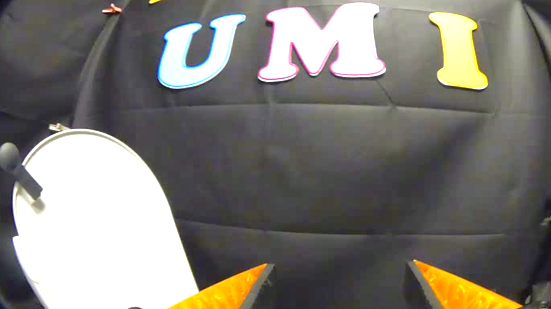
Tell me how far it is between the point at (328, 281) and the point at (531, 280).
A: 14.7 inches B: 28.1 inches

B

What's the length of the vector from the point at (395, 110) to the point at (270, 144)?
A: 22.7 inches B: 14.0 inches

B

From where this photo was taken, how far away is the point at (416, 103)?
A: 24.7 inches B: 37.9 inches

A

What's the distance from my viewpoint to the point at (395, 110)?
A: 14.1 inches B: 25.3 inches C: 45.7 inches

B

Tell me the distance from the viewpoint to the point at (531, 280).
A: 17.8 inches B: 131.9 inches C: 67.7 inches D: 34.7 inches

A

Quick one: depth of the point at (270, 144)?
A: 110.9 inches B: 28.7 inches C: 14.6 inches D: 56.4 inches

B

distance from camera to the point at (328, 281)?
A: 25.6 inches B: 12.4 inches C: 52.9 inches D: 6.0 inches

A

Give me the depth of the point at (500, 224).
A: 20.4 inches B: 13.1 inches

A

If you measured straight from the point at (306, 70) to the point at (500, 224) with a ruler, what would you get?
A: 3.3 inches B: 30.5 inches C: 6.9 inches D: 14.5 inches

B

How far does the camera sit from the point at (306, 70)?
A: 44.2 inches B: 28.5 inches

B

